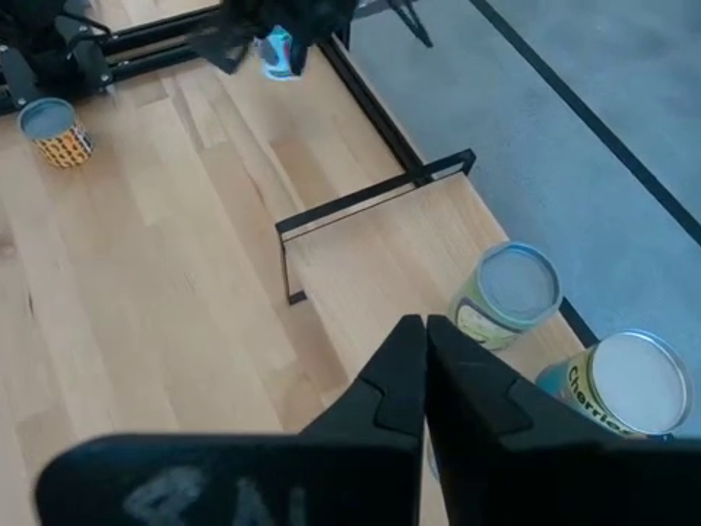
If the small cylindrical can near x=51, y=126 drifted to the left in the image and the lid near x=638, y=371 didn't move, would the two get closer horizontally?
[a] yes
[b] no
b

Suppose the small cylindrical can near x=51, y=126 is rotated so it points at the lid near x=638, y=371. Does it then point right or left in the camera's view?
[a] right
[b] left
a

